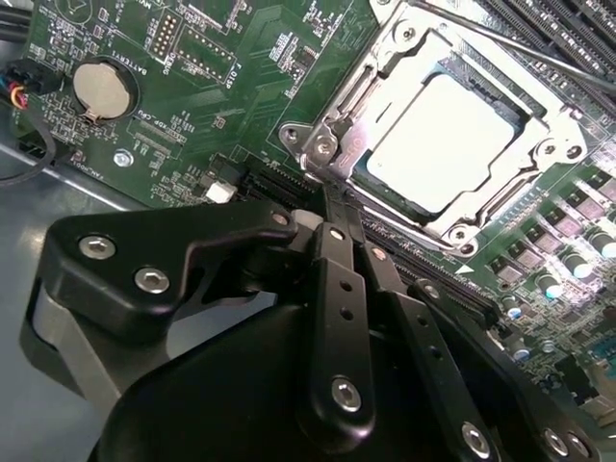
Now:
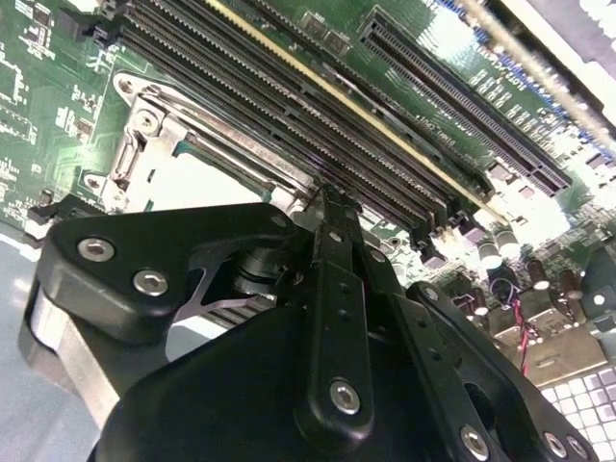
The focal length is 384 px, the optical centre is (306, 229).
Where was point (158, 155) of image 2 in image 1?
[403, 82]
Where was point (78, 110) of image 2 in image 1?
[306, 34]
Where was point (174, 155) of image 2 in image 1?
[425, 81]
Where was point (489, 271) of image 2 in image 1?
out of view
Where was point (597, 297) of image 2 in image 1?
out of view
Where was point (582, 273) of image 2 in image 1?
out of view
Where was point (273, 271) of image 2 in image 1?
moved
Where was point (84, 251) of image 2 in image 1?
on the gripper
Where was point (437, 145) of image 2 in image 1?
out of view
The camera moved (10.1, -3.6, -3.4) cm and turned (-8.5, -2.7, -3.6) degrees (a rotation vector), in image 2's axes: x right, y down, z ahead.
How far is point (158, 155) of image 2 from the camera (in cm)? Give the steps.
In image 1: (403, 82)
Lens distortion: small
With the camera's turn undone = (403, 82) rotated by (8.5, 2.7, 3.6) degrees = (442, 17)
Disparity in x = 442 - 158 = 284 px
Pixels from centre = 442 - 306 = 136 px
Depth = (focal length · move right - pixels from centre · move ahead) / disparity = (384 · 10.1 - 136 · (-3.4)) / 284 = (3878.4 - (-462.4)) / 284 = 4340.8 / 284 = 15.3 cm
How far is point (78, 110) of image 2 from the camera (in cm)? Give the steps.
In image 1: (306, 34)
Lens distortion: small
With the camera's turn undone = (306, 34) rotated by (8.5, 2.7, 3.6) degrees = (340, -44)
Disparity in x = 340 - 78 = 262 px
Pixels from centre = 340 - 306 = 34 px
Depth = (focal length · move right - pixels from centre · move ahead) / disparity = (384 · 10.1 - 34 · (-3.4)) / 262 = (3878.4 - (-115.6)) / 262 = 3994 / 262 = 15.2 cm
